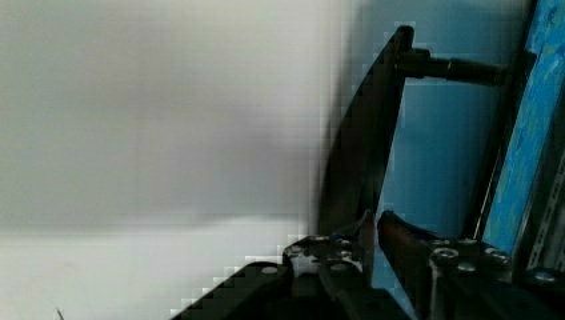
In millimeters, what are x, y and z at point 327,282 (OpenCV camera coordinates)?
(9, 31, 100)

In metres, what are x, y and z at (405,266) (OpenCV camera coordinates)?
(0.043, 0.040, 0.151)

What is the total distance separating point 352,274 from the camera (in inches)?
4.10

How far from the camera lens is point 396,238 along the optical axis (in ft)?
0.534

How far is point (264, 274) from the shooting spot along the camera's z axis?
103 millimetres

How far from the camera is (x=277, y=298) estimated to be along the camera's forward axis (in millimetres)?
98

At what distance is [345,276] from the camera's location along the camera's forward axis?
0.100m

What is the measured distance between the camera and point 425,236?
0.477 feet

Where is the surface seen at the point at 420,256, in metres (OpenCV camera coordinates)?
(0.044, 0.034, 0.138)

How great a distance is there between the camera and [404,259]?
15.7 centimetres

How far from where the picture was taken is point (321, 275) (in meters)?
0.105

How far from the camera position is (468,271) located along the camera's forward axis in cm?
11.3
